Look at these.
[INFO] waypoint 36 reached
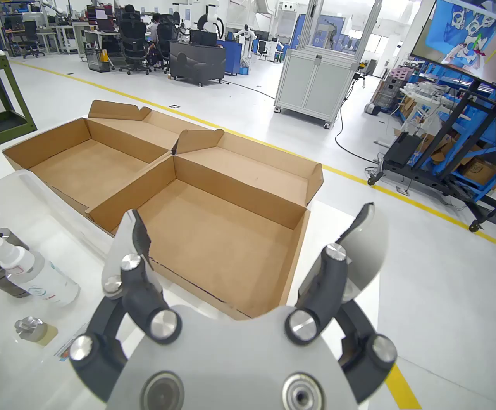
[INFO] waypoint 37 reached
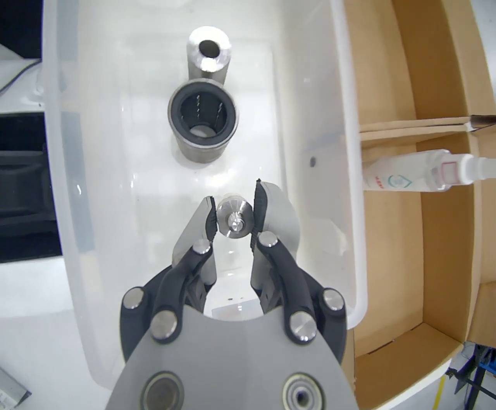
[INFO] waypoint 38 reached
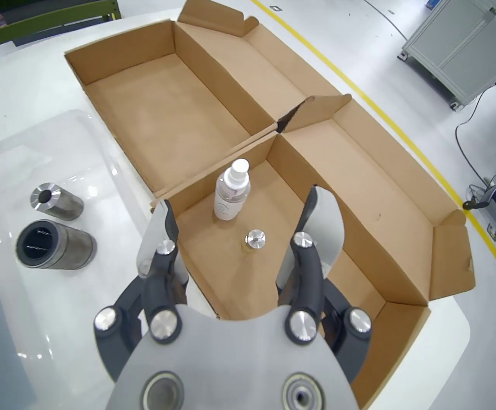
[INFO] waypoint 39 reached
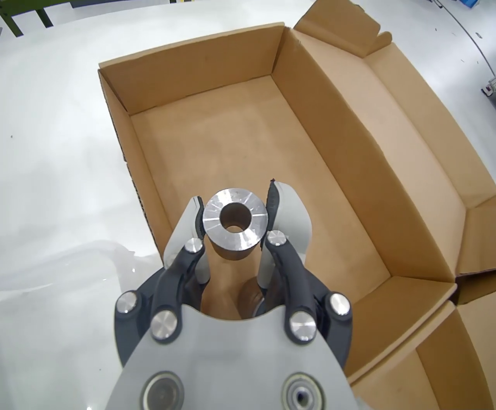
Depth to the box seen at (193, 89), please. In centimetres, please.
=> 23.1 centimetres
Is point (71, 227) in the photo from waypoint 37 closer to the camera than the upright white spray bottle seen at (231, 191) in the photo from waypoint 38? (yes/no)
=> Yes
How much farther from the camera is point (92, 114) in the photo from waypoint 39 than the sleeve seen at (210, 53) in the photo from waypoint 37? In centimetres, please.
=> 6.9 centimetres
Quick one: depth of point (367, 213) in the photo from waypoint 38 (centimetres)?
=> 26.1 centimetres
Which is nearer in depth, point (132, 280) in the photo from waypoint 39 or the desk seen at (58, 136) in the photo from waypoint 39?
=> Point (132, 280) in the photo from waypoint 39
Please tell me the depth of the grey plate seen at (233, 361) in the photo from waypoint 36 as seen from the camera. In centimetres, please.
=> 4.9 centimetres
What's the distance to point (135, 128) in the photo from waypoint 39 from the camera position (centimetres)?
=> 21.6 centimetres
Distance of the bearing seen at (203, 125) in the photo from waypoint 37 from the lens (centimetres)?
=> 20.0 centimetres
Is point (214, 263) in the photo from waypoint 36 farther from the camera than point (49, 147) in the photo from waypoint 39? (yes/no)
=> Yes
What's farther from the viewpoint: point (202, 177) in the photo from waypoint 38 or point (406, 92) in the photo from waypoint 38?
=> Point (406, 92) in the photo from waypoint 38
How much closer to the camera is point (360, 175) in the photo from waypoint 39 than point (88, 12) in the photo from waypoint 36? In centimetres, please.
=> 307.7 centimetres
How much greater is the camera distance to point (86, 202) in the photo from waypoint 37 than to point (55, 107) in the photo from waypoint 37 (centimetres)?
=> 8.7 centimetres
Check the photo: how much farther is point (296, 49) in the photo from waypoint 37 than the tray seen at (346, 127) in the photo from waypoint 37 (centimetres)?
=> 4.4 centimetres
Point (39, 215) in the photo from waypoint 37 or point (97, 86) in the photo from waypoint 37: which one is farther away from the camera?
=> Point (39, 215) in the photo from waypoint 37
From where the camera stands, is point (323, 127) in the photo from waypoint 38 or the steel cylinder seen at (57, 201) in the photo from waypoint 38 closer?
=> The steel cylinder seen at (57, 201) in the photo from waypoint 38
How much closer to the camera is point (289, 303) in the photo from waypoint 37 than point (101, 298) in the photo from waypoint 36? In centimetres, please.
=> 19.9 centimetres
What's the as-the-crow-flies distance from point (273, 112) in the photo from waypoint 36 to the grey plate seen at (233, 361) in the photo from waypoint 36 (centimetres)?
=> 297.0 centimetres
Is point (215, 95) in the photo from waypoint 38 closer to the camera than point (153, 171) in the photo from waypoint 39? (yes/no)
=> No
